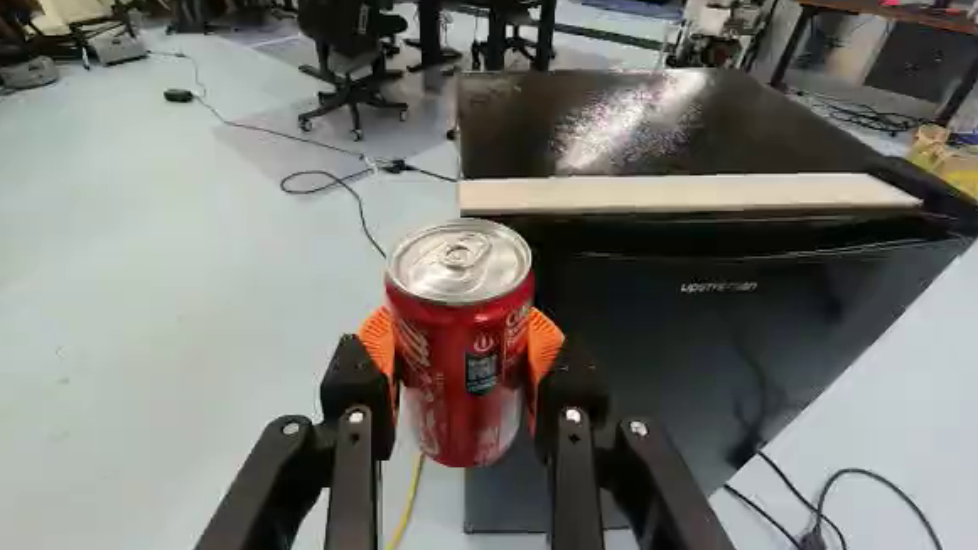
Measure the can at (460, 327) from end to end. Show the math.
Physical size: about 11.3 cm
Edge pixels: (460, 220), (460, 466)
Size in the image = 466 - 220 = 246 px
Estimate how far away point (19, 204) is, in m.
1.764
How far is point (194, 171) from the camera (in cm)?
197.9
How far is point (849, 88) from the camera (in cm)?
269.0
